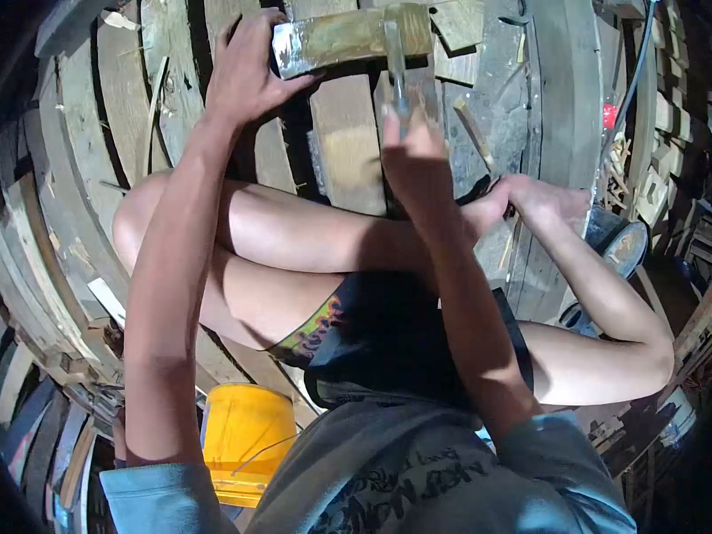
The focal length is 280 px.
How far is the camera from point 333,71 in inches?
9.79

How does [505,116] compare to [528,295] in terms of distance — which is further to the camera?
[528,295]

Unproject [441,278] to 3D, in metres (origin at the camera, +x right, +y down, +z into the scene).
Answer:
(0.092, 0.012, 0.285)

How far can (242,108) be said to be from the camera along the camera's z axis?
0.22 m

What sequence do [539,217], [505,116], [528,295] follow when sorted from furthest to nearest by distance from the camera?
[528,295] > [505,116] > [539,217]

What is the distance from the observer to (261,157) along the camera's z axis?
300 millimetres

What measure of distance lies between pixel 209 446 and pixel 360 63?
685 millimetres

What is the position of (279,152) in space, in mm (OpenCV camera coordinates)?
(-93, -137, 300)

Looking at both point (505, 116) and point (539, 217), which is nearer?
point (539, 217)

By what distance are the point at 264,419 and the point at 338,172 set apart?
483 mm

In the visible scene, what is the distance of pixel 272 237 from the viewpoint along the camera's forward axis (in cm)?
27.8

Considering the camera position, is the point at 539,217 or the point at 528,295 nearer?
the point at 539,217

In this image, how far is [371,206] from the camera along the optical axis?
0.37 m

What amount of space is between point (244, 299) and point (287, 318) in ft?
0.19

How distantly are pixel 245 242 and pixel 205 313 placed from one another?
84mm

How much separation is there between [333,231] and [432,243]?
0.11 metres

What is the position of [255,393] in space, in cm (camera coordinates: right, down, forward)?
(-22.3, 27.0, 52.2)

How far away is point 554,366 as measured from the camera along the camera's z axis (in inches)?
12.36

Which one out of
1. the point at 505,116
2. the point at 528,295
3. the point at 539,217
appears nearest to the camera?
the point at 539,217

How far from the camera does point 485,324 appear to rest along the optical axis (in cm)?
26.9

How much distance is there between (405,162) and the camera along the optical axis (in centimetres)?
25.5

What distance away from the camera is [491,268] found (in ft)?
2.08

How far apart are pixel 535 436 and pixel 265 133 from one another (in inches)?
17.11
